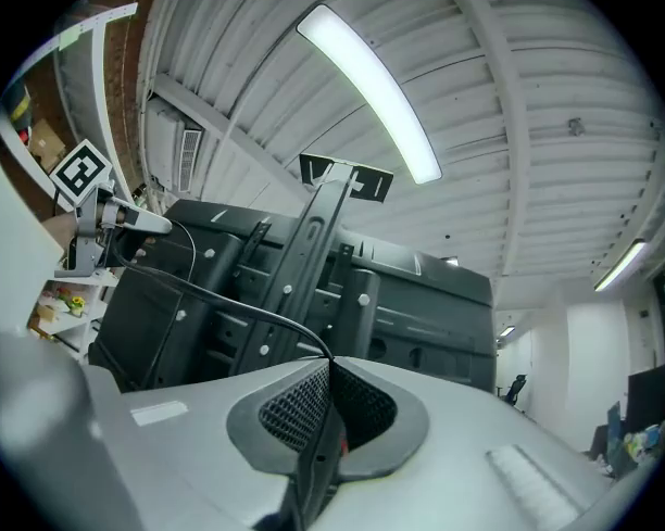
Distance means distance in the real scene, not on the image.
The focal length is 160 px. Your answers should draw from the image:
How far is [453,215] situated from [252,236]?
6.394 ft

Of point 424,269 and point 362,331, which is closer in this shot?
point 362,331

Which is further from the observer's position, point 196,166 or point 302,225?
point 196,166

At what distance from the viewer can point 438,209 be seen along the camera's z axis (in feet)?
5.005

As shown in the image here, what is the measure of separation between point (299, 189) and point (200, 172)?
5.363 feet

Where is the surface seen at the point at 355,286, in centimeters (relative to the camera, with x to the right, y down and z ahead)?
(2.8, 2.5, 19.8)

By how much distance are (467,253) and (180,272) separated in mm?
2692

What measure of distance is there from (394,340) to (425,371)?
0.070 m

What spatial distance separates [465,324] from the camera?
12.63 inches

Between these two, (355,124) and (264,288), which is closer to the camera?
(264,288)

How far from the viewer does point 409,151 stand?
0.847 m

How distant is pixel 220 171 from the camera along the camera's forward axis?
1789mm

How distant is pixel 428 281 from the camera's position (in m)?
0.370

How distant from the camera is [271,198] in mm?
2093

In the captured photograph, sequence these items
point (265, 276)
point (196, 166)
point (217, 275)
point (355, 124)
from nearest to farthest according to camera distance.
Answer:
point (217, 275) < point (265, 276) < point (355, 124) < point (196, 166)

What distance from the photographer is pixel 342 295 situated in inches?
7.98

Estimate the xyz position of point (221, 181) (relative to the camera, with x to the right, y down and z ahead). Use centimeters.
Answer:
(-158.1, -121.1, 196.2)

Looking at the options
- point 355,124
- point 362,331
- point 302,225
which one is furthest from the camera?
point 355,124

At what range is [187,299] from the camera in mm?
172

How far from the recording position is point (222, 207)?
468 millimetres

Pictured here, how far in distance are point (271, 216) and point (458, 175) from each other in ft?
5.248

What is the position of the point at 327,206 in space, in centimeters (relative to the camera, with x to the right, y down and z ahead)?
(-0.9, -11.3, 30.7)

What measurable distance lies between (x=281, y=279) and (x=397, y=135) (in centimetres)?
105.4
